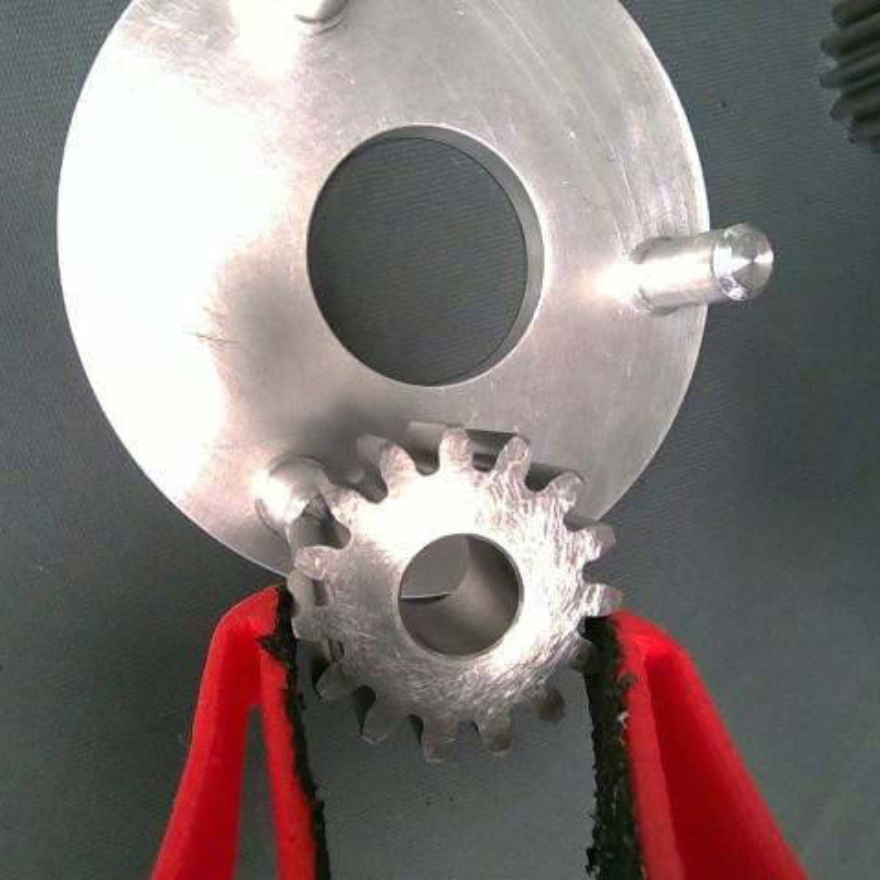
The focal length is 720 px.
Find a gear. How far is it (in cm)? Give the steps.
Pixel: (477, 499)
Edge pixels: (294, 612), (583, 577)
Span in the image = √((583 − 294)² + (612 − 577)²) = 291 px
Actual span ≈ 3.6 cm
Depth = focal length × actual span / span in the image = 720 × 3.6 / 291 = 8.9 cm
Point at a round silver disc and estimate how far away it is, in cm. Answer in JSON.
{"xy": [220, 110], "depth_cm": 12.3}
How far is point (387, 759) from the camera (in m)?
0.153
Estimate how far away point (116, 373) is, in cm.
12.3
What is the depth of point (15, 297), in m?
0.121
